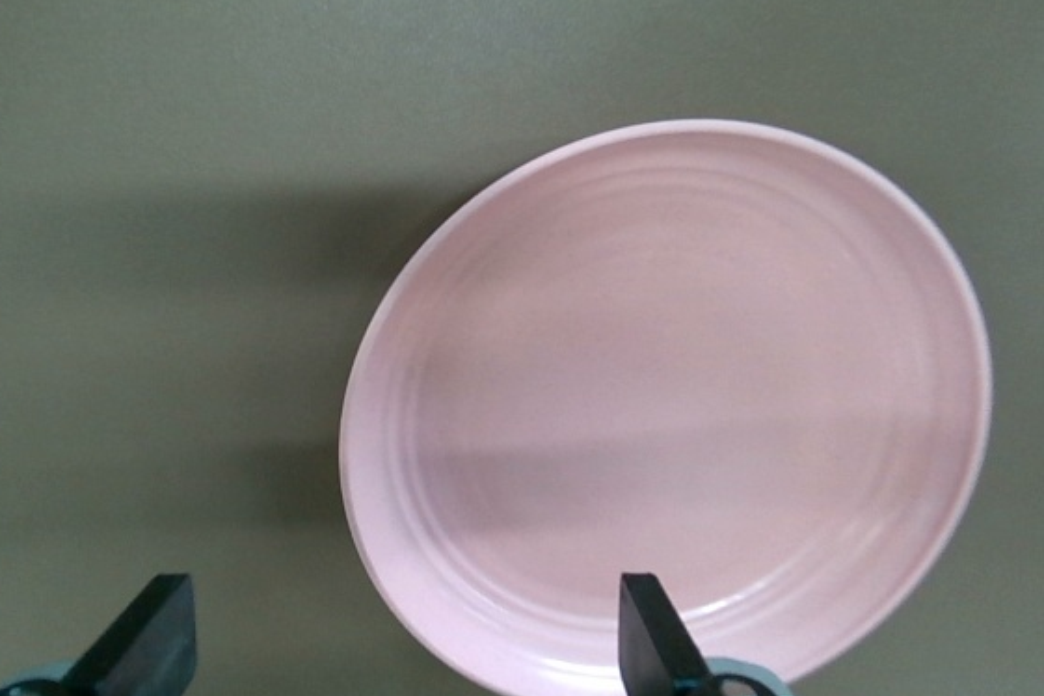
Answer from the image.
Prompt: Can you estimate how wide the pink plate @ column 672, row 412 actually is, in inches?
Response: Just about 7.7 inches.

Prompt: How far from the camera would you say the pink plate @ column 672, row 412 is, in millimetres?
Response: It's about 237 millimetres away.

